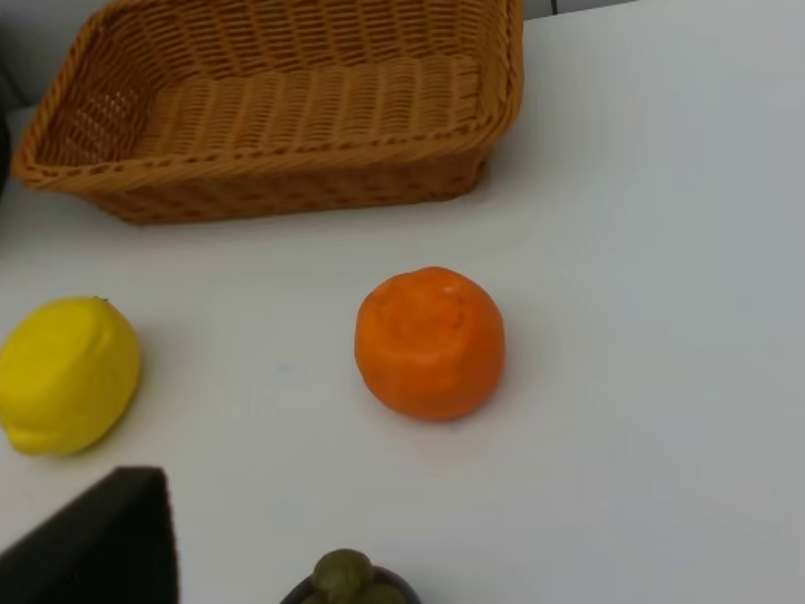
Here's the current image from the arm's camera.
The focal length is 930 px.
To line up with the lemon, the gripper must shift left.
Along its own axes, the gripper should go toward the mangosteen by 47 millimeters left and 162 millimeters down.
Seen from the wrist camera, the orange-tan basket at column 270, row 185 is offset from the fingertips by 114 millimeters left.
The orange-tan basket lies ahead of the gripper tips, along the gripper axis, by 403 millimeters.
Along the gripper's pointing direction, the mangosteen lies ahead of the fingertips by 167 millimeters.
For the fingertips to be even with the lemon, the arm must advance 288 millimeters.
